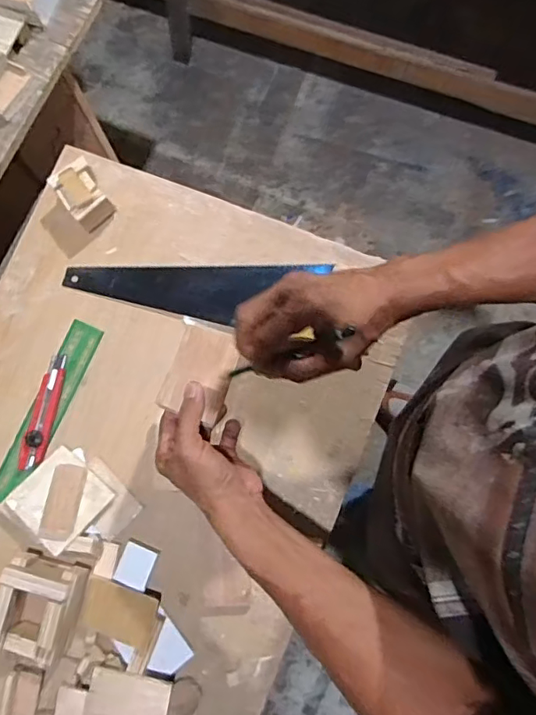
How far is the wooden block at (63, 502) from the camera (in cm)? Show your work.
Opposite edges: (72, 464), (52, 540)
Physical size across the line of sight ≈ 9.2 cm
Apparent size = √((72 − 52)² + (540 − 464)²) = 79 px
Focal length ≈ 550 px
Distance = focal length × physical size / apparent size = 550 × 9.2 / 79 = 64.1 cm
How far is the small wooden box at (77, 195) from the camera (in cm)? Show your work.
Opposite edges: (63, 168), (101, 225)
Physical size across the line of sight ≈ 9.1 cm
Apparent size = √((101 − 63)² + (225 − 168)²) = 69 px
Distance = focal length × physical size / apparent size = 550 × 9.1 / 69 = 72.5 cm
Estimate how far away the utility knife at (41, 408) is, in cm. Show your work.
Opposite edges: (64, 356), (25, 472)
Physical size across the line of sight ≈ 15.4 cm
Apparent size = √((64 − 25)² + (472 − 356)²) = 122 px
Distance = focal length × physical size / apparent size = 550 × 15.4 / 122 = 69.4 cm
